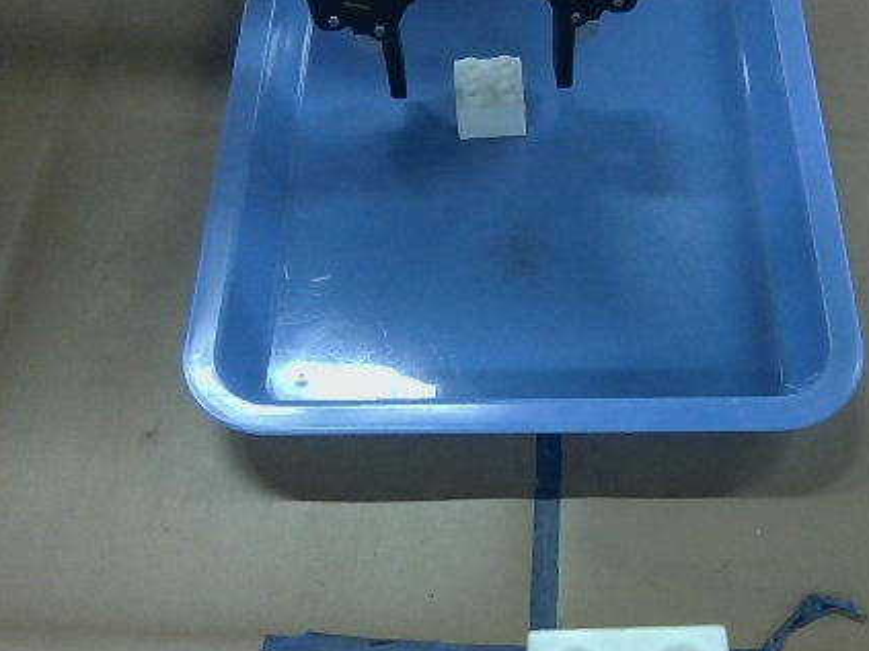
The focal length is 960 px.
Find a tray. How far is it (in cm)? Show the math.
Location: (629, 267)
Edges: (219, 169), (829, 164)
Size in the image = sqrt((829 - 219)**2 + (169 - 164)**2) = 610 px
Actual size ~ 26.4 cm
Distance from the camera = focal length * actual size / size in the image = 960 * 26.4 / 610 = 41.5 cm
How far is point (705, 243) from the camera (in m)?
0.432
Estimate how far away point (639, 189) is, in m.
0.446
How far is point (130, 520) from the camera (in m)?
0.369
